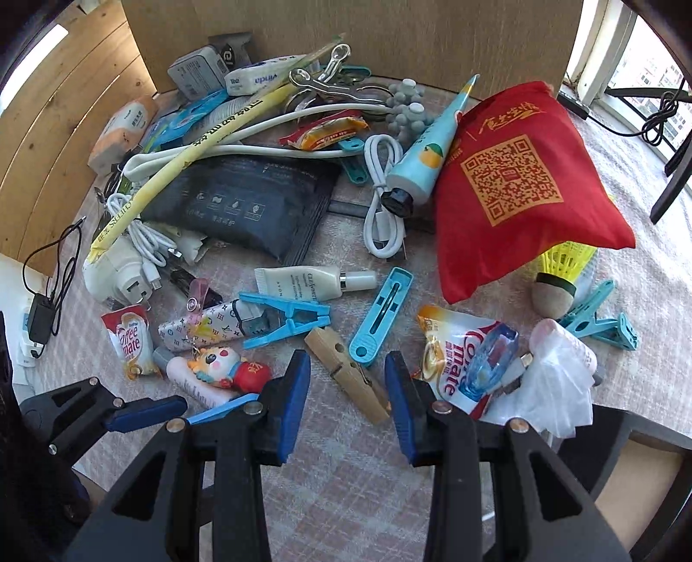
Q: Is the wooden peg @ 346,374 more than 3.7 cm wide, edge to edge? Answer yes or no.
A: no
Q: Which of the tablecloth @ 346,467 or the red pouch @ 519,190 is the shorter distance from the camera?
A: the red pouch
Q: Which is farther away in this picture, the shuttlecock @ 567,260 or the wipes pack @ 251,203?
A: the wipes pack
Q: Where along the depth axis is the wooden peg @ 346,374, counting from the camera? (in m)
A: 0.13 m
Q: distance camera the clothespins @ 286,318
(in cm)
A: 14 cm
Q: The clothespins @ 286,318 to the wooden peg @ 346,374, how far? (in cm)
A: 4 cm
